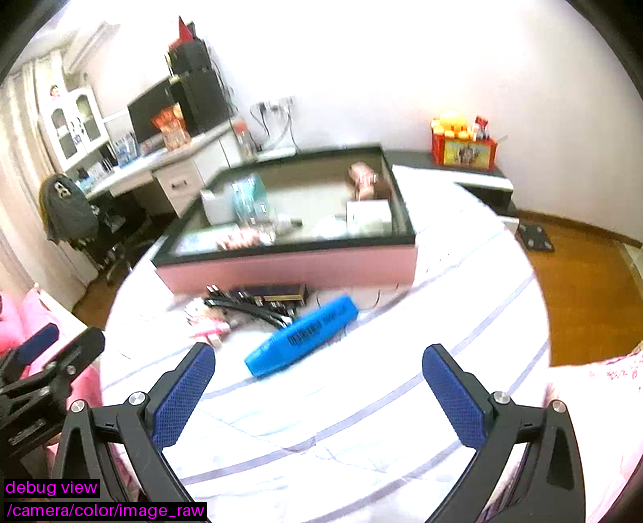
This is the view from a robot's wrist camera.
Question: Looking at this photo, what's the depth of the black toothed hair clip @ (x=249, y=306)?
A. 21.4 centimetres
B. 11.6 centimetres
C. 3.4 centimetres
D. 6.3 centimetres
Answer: A

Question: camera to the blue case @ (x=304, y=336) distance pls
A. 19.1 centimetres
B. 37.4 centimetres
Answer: A

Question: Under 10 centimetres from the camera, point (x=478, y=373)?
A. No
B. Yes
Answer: A

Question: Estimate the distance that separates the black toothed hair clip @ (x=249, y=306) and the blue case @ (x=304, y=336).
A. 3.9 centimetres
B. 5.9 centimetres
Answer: B

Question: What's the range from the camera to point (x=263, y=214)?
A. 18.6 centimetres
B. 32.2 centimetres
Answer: B

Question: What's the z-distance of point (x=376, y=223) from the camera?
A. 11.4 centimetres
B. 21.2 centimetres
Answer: B

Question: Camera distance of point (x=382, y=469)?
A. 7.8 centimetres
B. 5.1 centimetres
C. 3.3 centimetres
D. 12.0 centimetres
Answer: D

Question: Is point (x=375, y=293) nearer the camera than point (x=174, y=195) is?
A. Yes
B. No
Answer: A

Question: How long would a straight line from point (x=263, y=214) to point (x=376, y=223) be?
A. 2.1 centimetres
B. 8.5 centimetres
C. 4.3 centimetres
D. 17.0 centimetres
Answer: D

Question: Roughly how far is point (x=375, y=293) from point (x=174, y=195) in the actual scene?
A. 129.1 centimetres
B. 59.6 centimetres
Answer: A

